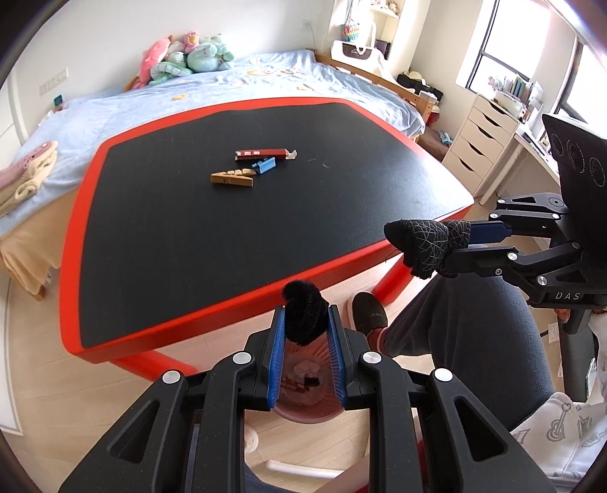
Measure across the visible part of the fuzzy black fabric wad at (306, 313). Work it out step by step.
Actual size ≈ 3.3 cm
Edge pixels: (304, 280), (308, 343)
Size in pixels = √((308 − 304)² + (343 − 280)²) = 63 px
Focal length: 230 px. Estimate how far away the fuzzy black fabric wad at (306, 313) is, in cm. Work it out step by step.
Distance = focal length × actual size / size in pixels = 230 × 3.3 / 63 = 12.0 cm
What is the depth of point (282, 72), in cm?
100.0
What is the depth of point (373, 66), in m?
1.32
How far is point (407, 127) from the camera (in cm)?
81.6
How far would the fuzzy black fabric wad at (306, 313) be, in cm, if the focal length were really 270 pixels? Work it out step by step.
Distance = focal length × actual size / size in pixels = 270 × 3.3 / 63 = 14.1 cm
